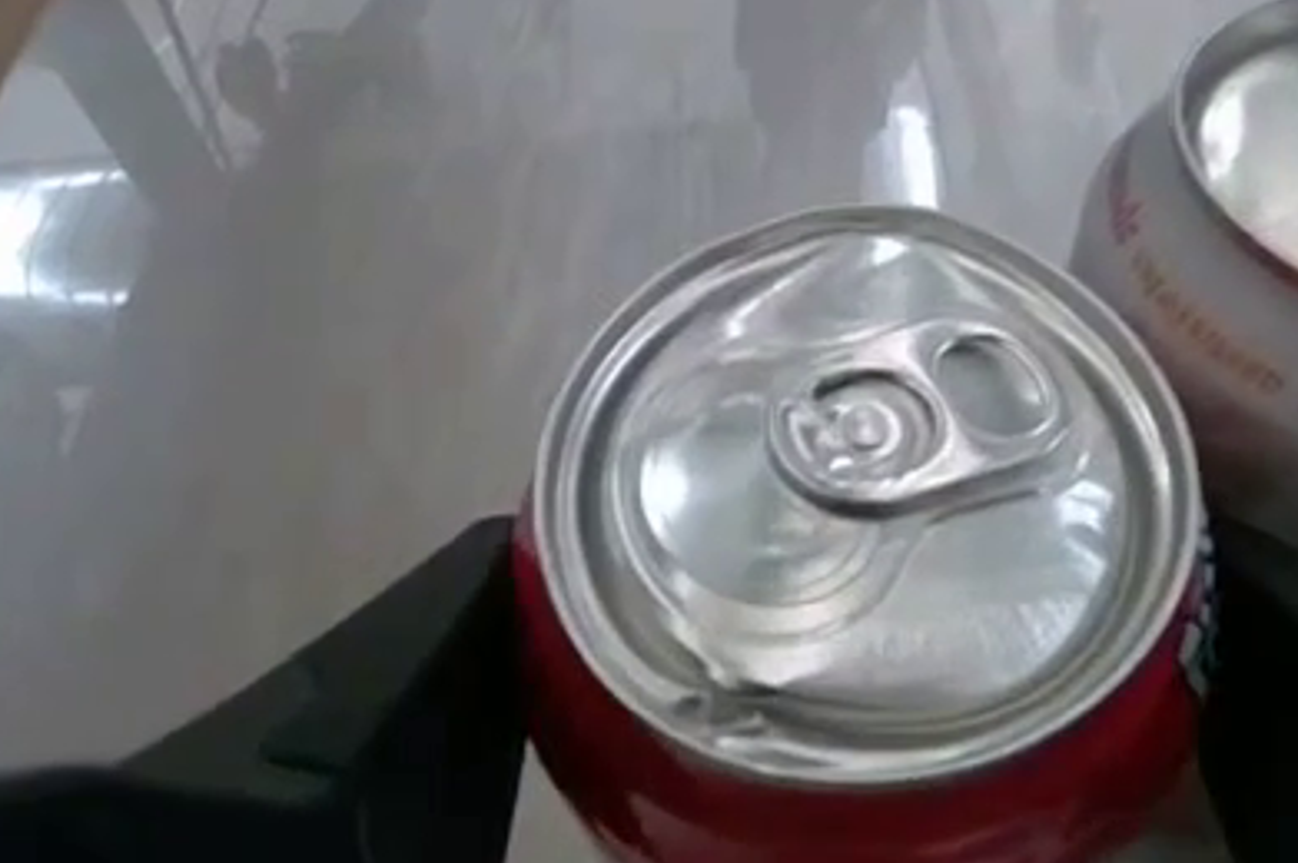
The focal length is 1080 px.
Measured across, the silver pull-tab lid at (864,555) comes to 0.054m.
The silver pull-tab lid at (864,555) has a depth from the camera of 0.083m.
